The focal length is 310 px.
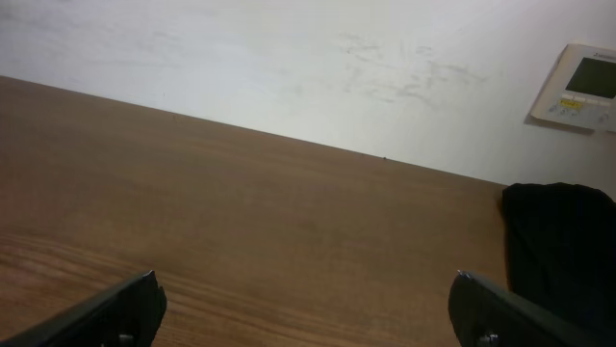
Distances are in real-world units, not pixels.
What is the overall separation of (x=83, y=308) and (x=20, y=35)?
0.811 metres

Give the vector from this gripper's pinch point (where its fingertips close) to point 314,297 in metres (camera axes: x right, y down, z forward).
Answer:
(0.009, 0.087, 0.210)

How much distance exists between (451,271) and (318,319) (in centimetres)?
18.8

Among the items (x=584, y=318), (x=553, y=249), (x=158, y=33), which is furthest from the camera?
(x=158, y=33)

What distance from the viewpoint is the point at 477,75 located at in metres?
0.532

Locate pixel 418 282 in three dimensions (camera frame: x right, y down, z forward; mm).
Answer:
(126, 123, 346)

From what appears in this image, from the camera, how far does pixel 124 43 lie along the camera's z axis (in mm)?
595

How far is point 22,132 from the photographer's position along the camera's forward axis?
1.555 ft

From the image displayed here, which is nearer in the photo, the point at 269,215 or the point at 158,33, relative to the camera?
the point at 269,215

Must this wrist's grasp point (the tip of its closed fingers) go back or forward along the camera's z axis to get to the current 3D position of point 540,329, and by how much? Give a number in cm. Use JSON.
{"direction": "back", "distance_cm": 3.4}

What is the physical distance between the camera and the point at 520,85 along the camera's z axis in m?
0.529

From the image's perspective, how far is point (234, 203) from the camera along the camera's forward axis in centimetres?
41.3

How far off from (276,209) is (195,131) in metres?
0.268

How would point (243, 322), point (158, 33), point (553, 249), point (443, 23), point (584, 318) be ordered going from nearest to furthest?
point (243, 322)
point (584, 318)
point (553, 249)
point (443, 23)
point (158, 33)

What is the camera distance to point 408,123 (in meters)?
0.590

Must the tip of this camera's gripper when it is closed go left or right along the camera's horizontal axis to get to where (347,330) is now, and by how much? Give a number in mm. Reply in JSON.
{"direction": "right", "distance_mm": 39}

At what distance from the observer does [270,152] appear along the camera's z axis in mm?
563

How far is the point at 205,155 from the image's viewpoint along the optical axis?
51.1 cm

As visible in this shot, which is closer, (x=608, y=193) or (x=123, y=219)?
(x=123, y=219)

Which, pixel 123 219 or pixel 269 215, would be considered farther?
pixel 269 215

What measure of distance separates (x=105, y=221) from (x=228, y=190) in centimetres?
15.1

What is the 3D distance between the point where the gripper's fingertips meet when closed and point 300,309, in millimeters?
216

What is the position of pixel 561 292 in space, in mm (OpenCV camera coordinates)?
(299, 140, 361)

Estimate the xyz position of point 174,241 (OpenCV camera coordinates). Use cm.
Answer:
(-14.1, 7.5, 33.7)

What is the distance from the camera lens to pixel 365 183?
523 mm

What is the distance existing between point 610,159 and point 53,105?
103.1 cm

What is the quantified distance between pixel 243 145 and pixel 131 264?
31.1 cm
